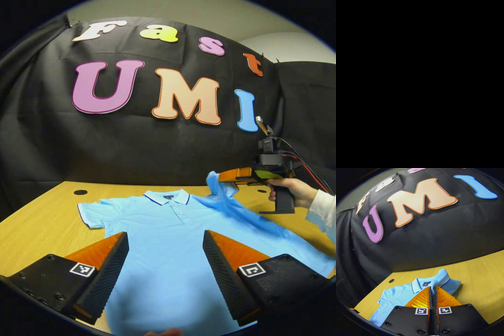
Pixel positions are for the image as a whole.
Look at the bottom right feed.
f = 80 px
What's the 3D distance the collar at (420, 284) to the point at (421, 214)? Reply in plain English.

From the collar at (420, 284) to the point at (421, 214) it is 15.7 in.

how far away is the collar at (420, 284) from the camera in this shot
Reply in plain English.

The z-distance from the camera to the collar at (420, 284) is 13.7 in.

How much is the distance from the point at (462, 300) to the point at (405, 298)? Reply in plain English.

The direct distance between the point at (462, 300) and the point at (405, 298) works out to 9.6 in.

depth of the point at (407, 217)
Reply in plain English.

The z-distance from the camera to the point at (407, 217) is 14.2 in.

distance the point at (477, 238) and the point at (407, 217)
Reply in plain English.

The Euclidean distance from the point at (477, 238) to the point at (407, 217) measures 15.3 in.

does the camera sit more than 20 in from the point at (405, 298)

No

